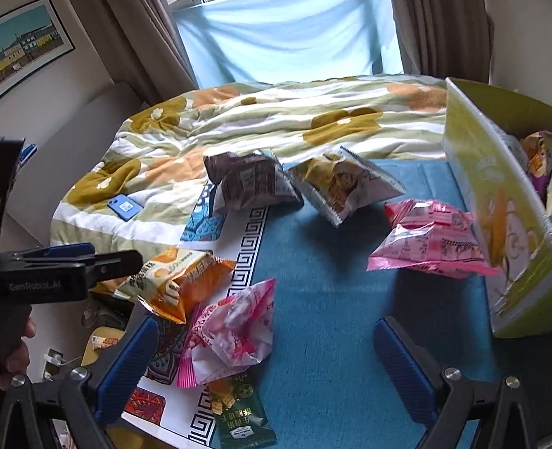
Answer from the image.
Q: Could you estimate how far the spot at [219, 317] is from the camera?
A: The spot at [219, 317] sits about 0.207 m away.
Q: How far off is the spot at [193, 257] from whoever took this picture?
A: Looks like 0.260 m.
Q: Give the depth of the spot at [434, 81] relative to the camera.
A: I'd say 0.847 m.
Q: What's the length of the vector from the spot at [185, 269] to the spot at [279, 166]?
A: Close to 0.176 m.
Q: Along the viewing direction, how far away is the spot at [216, 299]?
A: It's about 0.272 m away.
Q: I need the actual distance from the spot at [216, 299] to the spot at [193, 257], not the on-screen one.
A: Best guess: 0.055 m.
Q: How much distance separates the camera from the spot at [317, 400]?
A: I'd say 0.174 m.
